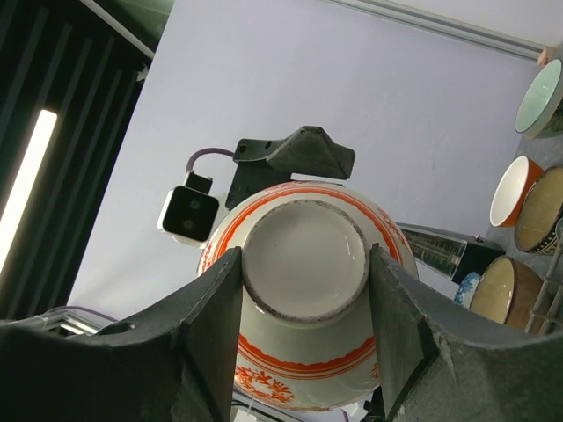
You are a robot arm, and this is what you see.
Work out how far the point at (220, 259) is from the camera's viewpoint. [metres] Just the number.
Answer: 0.129
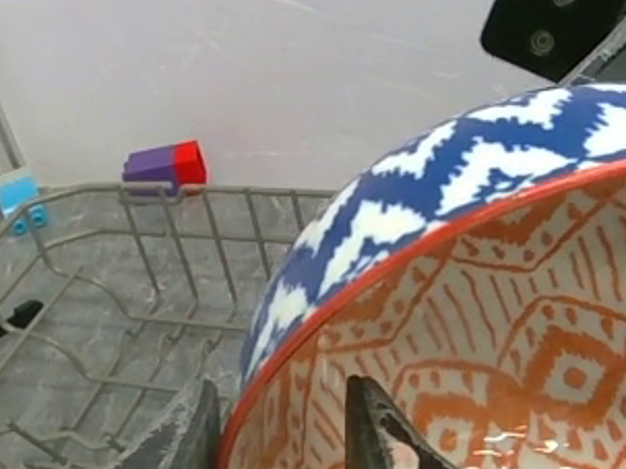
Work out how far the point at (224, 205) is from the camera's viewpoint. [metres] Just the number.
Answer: 0.703
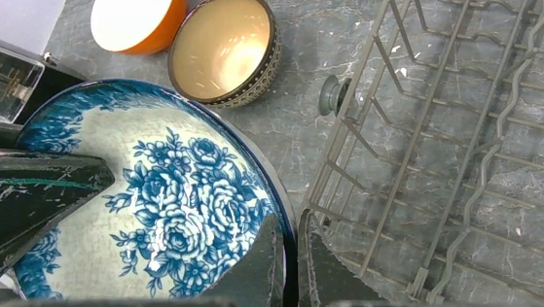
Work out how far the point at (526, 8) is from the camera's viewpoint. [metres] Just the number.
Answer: 0.321
